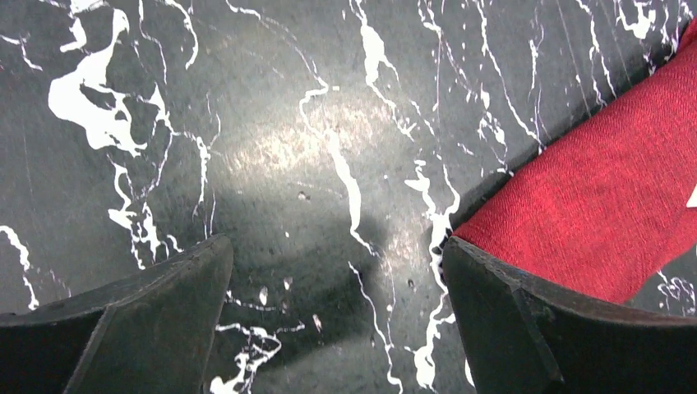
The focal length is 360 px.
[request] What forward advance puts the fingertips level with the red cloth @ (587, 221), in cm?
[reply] approx. 2.8cm
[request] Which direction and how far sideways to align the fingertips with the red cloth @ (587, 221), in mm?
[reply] 131mm to the right
